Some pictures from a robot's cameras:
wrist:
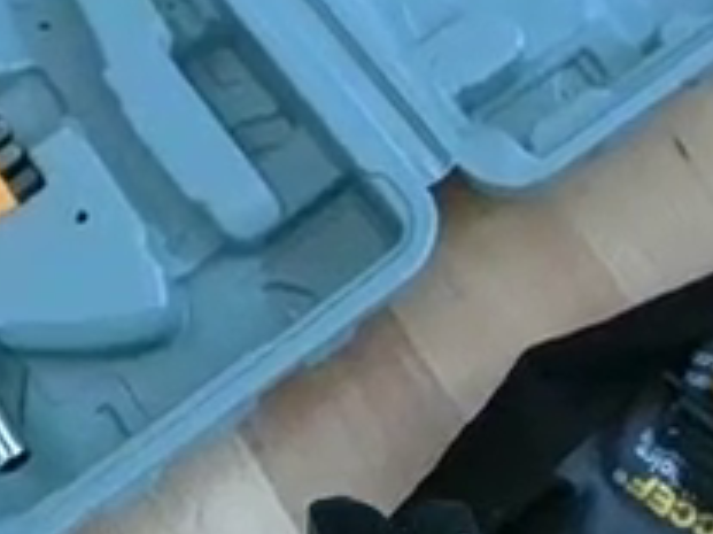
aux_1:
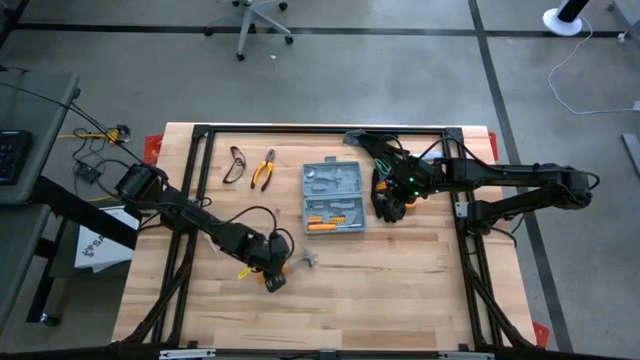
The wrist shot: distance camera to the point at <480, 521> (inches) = 8.7
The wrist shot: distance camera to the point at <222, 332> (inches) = 9.5
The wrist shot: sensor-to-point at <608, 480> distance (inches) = 9.0
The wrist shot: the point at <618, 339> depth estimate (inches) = 9.1
